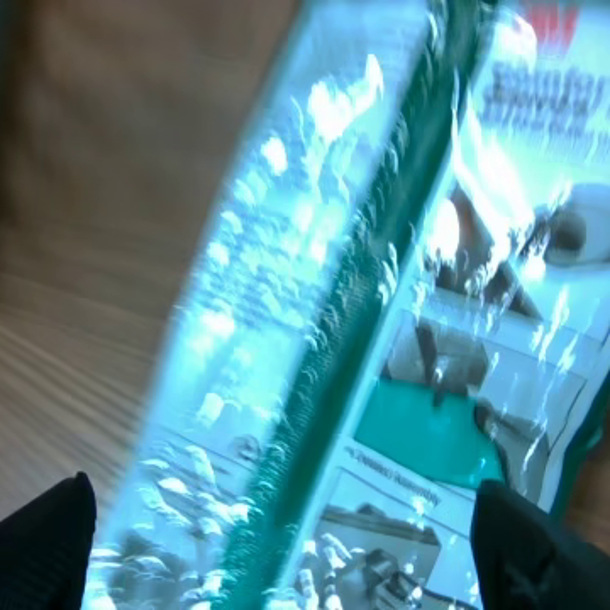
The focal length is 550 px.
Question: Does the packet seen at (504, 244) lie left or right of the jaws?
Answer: right

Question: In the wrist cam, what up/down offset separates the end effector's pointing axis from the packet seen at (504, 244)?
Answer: up by 2.5 centimetres

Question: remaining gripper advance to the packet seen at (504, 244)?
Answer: 6.6 centimetres

